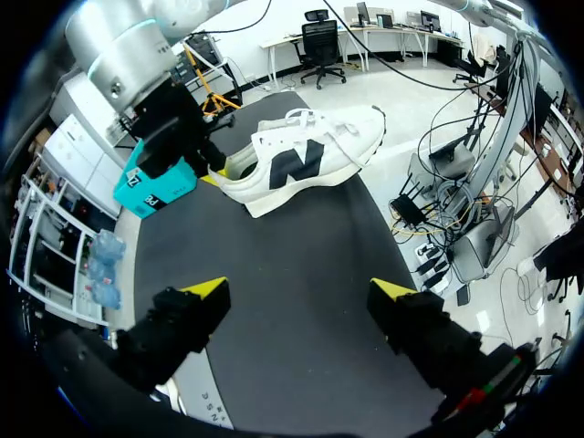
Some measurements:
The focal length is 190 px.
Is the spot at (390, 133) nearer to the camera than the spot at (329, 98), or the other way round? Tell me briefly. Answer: The spot at (390, 133).
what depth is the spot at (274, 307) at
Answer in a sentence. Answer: It's roughly 0.306 m from the lens.
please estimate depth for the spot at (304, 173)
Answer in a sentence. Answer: It's about 0.280 m away.
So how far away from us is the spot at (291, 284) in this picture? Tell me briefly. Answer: Approximately 0.321 m.
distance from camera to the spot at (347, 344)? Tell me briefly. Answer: 0.247 m.
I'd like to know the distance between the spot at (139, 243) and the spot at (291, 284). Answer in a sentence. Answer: I'd say 0.551 m.
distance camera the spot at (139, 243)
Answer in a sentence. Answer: It's 0.486 m away.
